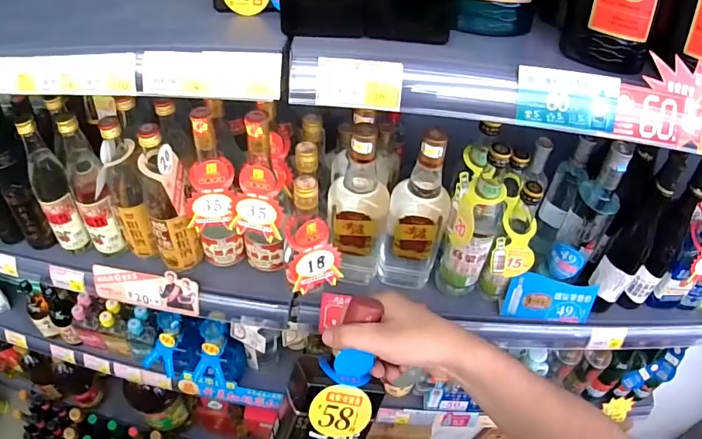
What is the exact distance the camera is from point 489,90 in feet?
1.285

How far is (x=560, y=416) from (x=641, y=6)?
37.2 cm

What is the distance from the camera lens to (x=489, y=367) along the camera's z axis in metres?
0.370

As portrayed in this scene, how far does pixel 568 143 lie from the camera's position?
0.647 meters

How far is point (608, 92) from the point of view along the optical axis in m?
0.385

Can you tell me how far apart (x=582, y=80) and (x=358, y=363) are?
0.319 m

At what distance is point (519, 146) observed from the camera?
636mm

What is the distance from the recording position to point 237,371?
36.38 inches

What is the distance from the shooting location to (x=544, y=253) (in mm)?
737

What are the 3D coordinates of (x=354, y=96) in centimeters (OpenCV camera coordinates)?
(0.4, -10.5, 39.7)

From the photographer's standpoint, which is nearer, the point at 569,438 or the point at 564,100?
the point at 569,438

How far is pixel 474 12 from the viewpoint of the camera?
43.0 cm

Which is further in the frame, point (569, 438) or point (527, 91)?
point (527, 91)

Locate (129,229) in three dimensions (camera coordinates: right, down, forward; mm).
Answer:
(-327, 18, 653)

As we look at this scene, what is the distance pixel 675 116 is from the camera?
1.263 ft

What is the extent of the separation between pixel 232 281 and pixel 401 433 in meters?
0.665

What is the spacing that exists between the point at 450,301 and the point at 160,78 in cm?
53.9

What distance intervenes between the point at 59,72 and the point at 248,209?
0.299 metres

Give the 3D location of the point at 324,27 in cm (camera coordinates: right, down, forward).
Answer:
(-2.0, -17.2, 40.2)

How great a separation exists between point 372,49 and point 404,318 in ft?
0.756
